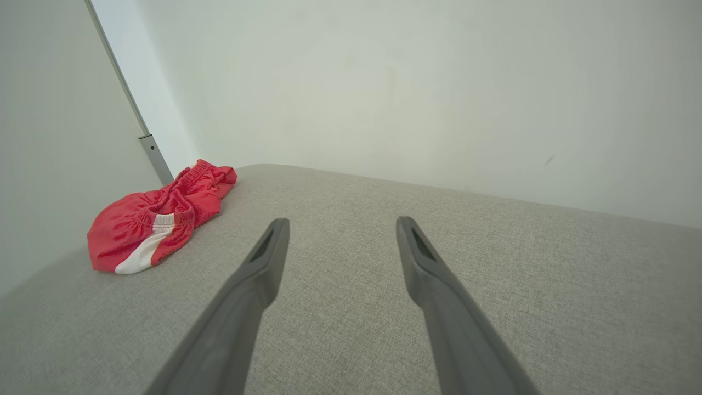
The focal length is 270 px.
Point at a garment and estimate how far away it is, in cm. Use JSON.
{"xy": [142, 228], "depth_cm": 29.5}
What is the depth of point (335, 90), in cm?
57.3
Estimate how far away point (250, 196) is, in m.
0.406
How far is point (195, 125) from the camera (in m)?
0.951
